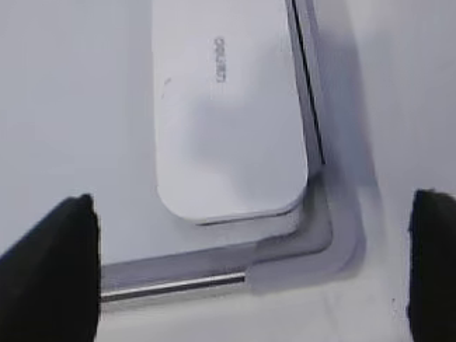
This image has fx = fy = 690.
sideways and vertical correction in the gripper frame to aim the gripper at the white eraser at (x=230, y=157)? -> In the tool frame, pointing the fingers straight at the white eraser at (x=230, y=157) calls for a shift of 0.5 cm to the left and 5.7 cm down.
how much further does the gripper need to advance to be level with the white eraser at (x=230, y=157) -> Along the tool axis, the white eraser at (x=230, y=157) sits beyond the tool tip by 12.8 cm.
